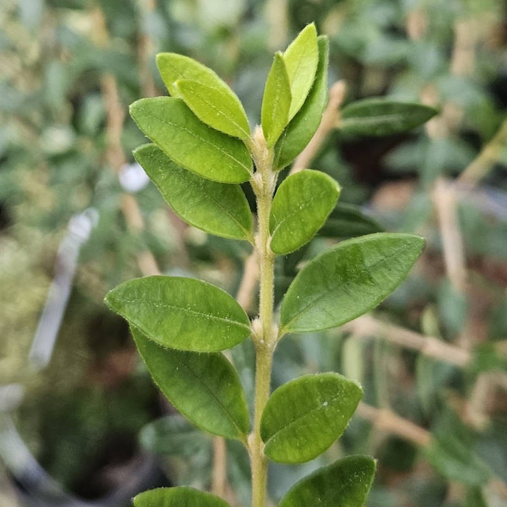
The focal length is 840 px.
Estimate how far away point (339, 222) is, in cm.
17.2
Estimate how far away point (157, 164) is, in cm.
13.0
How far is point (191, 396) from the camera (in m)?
0.136
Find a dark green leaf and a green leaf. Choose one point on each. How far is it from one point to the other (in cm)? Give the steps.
Dark green leaf: at (181, 312), depth ≈ 13.0 cm
Green leaf: at (348, 281), depth ≈ 13.1 cm
Gap across the image ≈ 2.6 cm
Depth gap = 13.1 - 13.0 = 0.1 cm
Distance = √(gap across the image² + depth gap²) = √(2.6² + 0.1²) = 2.6 cm
